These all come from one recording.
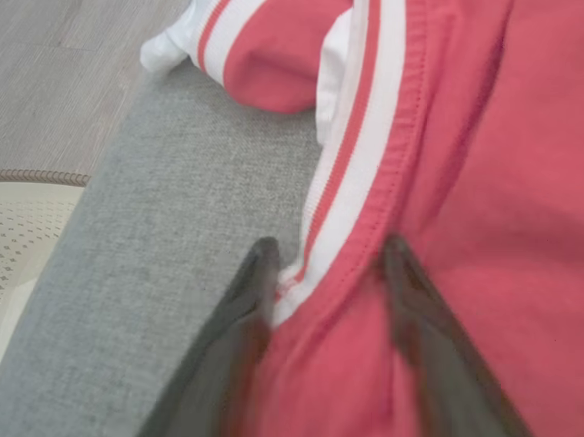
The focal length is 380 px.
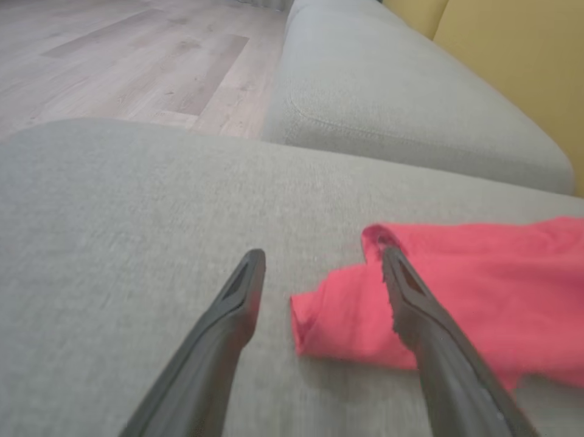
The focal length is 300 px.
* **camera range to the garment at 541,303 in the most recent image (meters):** 0.142
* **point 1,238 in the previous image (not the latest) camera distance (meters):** 0.463
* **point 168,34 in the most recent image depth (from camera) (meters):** 1.756
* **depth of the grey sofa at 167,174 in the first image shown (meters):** 0.126
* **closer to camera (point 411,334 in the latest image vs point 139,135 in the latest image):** point 411,334 in the latest image
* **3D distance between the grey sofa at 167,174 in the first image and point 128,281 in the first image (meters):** 0.035
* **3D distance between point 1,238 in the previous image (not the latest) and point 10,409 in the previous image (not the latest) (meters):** 0.434
